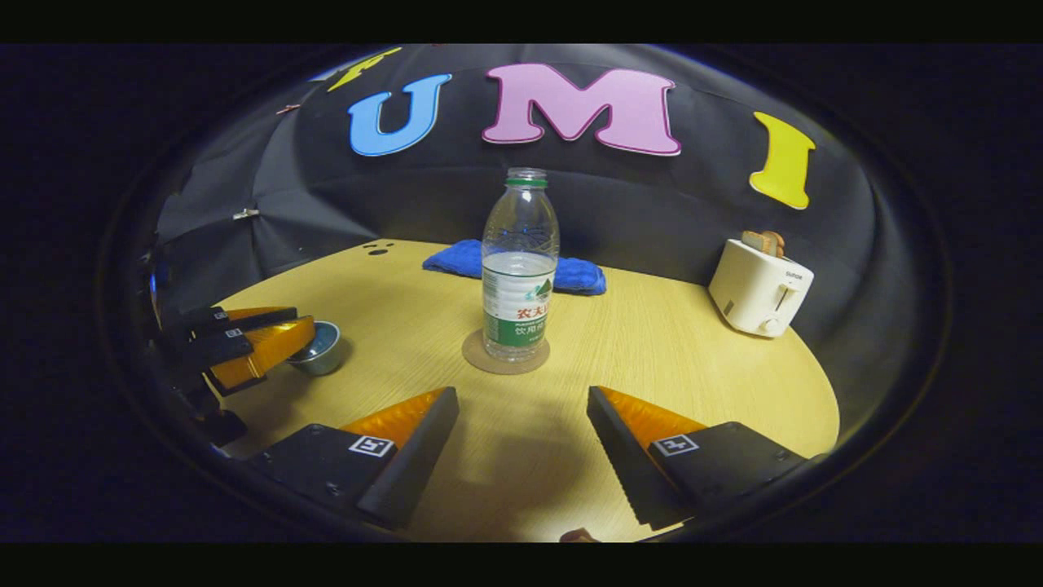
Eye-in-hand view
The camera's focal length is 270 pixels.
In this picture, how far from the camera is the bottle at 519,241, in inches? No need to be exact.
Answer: Looks like 7 in.
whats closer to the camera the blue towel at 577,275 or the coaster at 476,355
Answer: Closer: the coaster
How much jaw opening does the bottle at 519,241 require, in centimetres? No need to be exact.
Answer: Looks like 6 cm.
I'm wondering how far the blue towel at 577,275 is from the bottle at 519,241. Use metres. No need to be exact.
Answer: roughly 0.24 m
